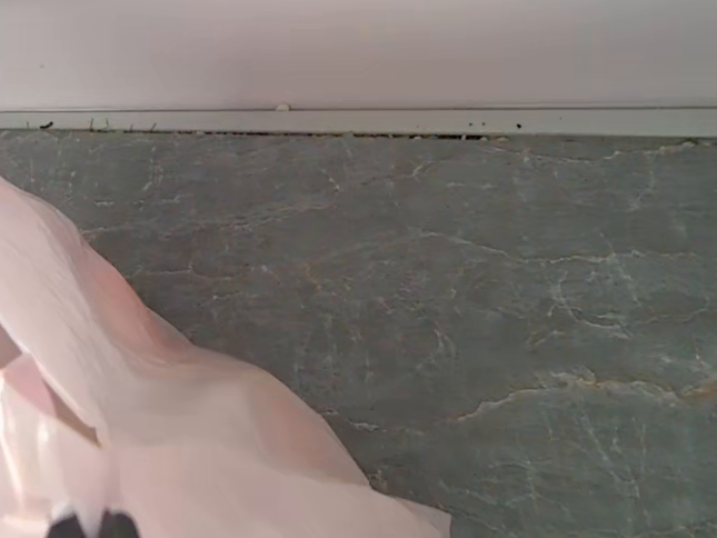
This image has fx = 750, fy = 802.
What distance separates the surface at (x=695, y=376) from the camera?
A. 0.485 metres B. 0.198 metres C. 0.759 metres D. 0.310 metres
A. 0.485 metres
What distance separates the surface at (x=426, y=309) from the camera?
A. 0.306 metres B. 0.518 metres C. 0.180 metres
B. 0.518 metres
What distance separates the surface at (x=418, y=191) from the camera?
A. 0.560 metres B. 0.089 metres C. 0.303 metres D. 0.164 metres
A. 0.560 metres
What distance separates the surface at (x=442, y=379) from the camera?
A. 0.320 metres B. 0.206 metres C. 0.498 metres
C. 0.498 metres
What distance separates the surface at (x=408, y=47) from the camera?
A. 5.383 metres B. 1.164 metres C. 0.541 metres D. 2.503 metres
C. 0.541 metres
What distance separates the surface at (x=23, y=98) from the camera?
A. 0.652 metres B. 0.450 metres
A. 0.652 metres
